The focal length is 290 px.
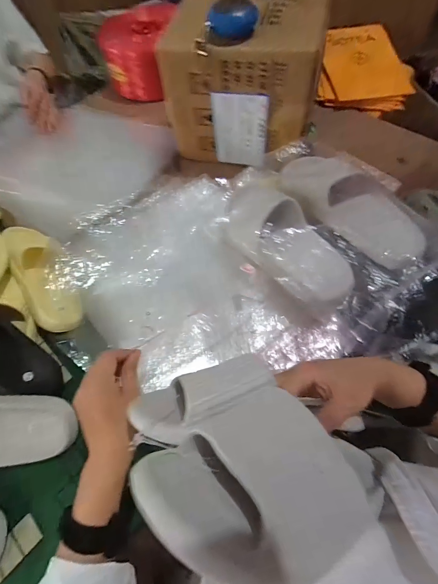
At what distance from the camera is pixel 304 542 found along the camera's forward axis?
223mm

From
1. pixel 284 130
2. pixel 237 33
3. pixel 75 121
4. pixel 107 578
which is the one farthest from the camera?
pixel 75 121

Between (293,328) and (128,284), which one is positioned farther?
(128,284)

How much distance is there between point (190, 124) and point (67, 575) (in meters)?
0.699

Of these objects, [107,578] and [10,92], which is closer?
[107,578]

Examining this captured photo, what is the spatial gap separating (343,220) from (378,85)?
1.994ft

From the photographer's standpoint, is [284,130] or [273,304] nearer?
[273,304]

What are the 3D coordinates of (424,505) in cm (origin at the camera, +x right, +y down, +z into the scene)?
(16.1, 16.7, 22.6)

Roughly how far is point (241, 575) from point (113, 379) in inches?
8.33

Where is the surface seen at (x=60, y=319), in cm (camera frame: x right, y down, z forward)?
(-26.2, 4.6, 47.9)

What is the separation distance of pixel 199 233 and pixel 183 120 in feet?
0.839

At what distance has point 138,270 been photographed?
517 mm

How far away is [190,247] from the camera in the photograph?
21.14 inches

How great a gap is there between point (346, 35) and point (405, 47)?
0.662m

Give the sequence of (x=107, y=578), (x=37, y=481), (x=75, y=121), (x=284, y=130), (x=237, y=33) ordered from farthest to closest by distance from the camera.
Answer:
(x=75, y=121) > (x=284, y=130) > (x=237, y=33) > (x=37, y=481) > (x=107, y=578)

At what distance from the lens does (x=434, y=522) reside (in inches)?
8.28

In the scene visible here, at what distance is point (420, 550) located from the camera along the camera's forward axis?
0.189m

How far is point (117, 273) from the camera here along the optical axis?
507 millimetres

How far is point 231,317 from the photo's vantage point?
0.472m

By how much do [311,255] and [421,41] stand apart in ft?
4.351

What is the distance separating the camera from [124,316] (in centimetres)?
47.6

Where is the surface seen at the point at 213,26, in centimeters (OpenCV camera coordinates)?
(-0.9, -43.0, 46.9)

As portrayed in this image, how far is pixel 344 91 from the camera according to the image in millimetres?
816
